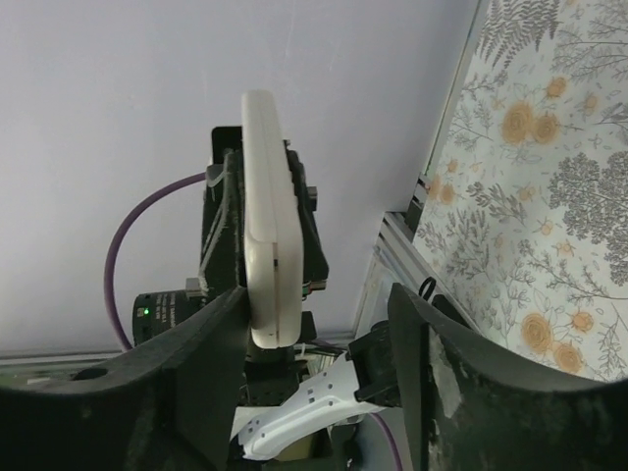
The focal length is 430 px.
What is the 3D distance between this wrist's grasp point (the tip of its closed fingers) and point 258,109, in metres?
0.096

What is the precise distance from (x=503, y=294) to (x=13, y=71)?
624 millimetres

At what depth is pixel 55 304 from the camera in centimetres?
69.1

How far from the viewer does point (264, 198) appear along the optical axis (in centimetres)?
13.7

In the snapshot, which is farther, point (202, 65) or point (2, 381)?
point (2, 381)

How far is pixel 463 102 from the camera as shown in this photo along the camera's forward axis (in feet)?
1.769

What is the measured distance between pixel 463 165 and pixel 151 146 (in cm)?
42.0

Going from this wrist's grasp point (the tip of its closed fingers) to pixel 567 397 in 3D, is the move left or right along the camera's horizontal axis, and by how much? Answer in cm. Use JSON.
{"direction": "right", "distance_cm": 2.4}

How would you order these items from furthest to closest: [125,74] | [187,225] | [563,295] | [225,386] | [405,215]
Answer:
[405,215]
[187,225]
[125,74]
[563,295]
[225,386]

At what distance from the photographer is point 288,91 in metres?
0.596

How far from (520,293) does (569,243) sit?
3.13 inches

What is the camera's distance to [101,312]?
720mm

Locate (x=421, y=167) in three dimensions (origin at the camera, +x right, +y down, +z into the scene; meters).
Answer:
(0.181, -0.115, 0.713)

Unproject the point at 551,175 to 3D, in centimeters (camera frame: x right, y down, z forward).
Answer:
(23.0, -5.8, 40.4)

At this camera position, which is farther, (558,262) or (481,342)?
(558,262)

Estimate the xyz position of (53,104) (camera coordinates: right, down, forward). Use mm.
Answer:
(-326, -164, 535)

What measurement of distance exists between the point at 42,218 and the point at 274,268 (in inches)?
24.14

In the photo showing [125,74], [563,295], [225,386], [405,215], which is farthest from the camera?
[405,215]

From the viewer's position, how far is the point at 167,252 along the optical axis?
687 millimetres

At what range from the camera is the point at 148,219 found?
64.9 centimetres

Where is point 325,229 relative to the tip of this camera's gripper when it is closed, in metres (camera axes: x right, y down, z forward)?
(0.018, -0.031, 0.588)

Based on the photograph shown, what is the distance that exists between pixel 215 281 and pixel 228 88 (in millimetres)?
423

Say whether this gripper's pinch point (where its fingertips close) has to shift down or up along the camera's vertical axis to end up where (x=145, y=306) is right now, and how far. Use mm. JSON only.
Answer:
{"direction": "down", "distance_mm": 31}

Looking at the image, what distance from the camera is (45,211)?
0.605 meters

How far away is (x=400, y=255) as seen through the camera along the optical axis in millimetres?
690

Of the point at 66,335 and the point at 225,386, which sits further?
the point at 66,335

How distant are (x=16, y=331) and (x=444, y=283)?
27.00 inches
